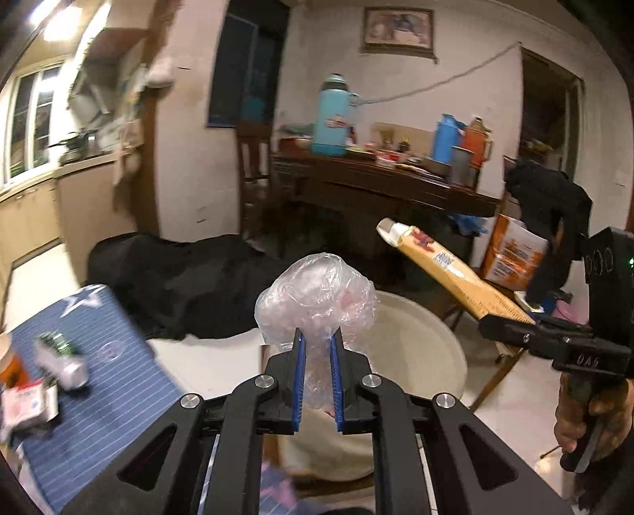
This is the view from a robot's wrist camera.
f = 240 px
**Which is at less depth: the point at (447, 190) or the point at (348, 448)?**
the point at (348, 448)

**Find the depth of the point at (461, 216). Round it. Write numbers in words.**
one hundred thirty-five centimetres

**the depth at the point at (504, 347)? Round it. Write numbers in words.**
thirteen centimetres

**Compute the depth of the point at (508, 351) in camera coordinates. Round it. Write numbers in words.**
thirteen centimetres

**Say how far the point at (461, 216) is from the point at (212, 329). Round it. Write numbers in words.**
one hundred fifty-six centimetres

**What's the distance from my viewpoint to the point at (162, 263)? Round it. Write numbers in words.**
one hundred three centimetres

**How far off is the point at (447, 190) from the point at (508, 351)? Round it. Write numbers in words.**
fifty-eight centimetres

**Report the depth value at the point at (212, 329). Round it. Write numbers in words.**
ninety-six centimetres

